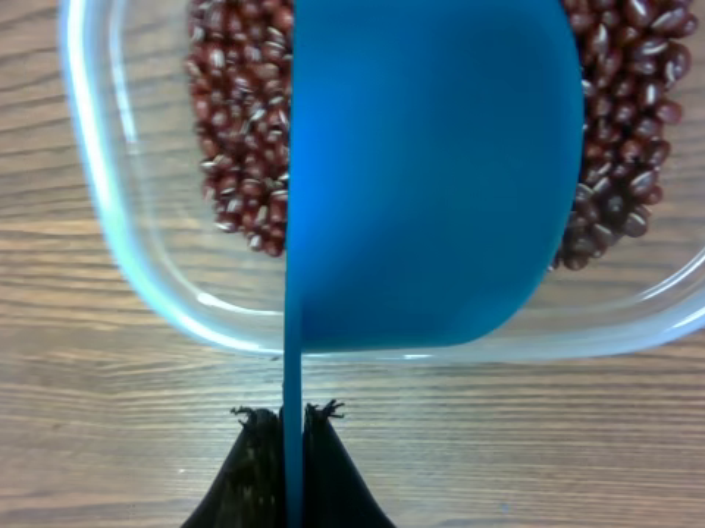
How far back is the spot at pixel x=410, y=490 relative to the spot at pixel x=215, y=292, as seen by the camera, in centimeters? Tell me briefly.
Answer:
by 3.8 cm
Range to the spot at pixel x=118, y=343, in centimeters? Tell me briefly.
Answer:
21.5 cm from the camera.
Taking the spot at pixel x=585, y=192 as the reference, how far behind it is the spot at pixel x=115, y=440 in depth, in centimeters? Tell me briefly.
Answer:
The spot at pixel x=115, y=440 is farther by 10.1 cm.
